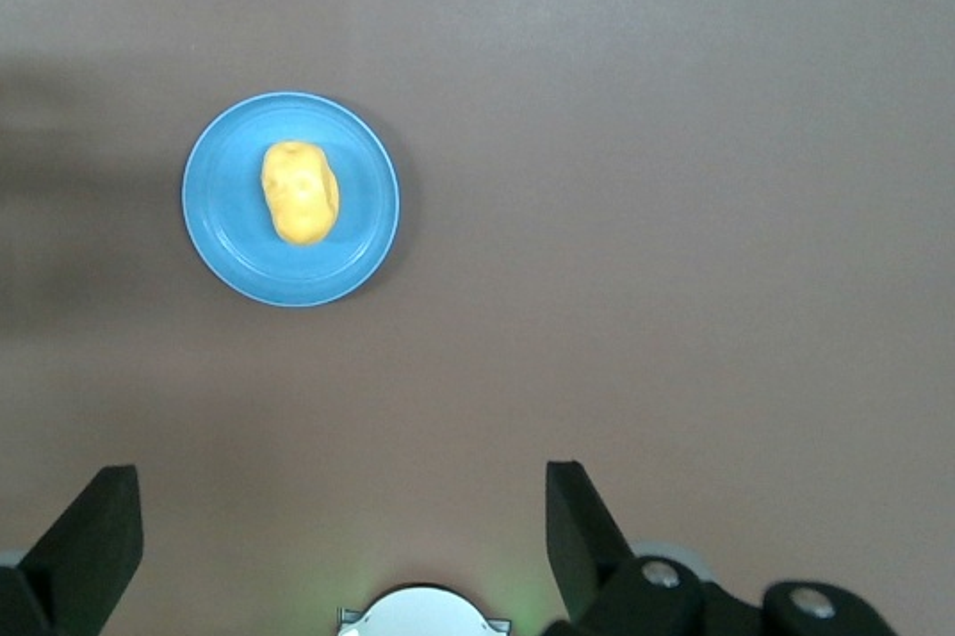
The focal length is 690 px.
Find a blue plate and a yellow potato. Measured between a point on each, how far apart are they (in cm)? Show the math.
Blue plate: at (236, 239), depth ≈ 65.1 cm
Yellow potato: at (300, 184), depth ≈ 59.0 cm
Offset across the image ≈ 8.4 cm
Depth offset = 65.1 - 59.0 = 6.1 cm
Total distance = sqrt(offset across the image^2 + depth offset^2) = sqrt(8.4^2 + 6.1^2) = 10.4 cm
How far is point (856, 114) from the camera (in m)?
0.597
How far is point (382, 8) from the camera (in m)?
0.604
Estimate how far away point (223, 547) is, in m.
0.736
